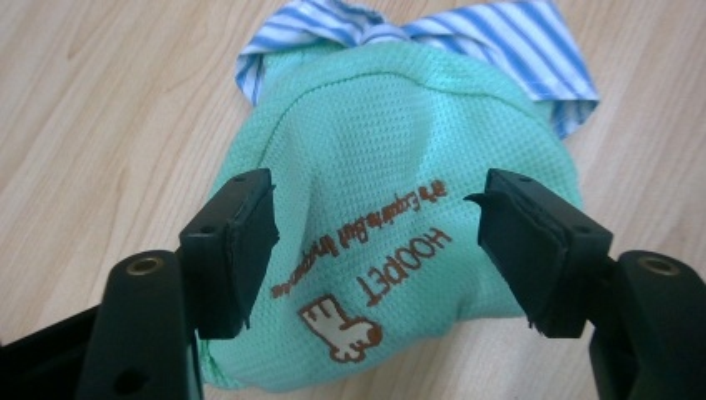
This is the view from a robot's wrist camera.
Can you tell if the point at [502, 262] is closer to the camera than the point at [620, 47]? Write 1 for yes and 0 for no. 1
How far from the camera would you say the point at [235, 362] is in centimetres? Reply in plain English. 12.8 centimetres from the camera.
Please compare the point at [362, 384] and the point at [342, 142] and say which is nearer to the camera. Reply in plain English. The point at [342, 142], by the look of it.
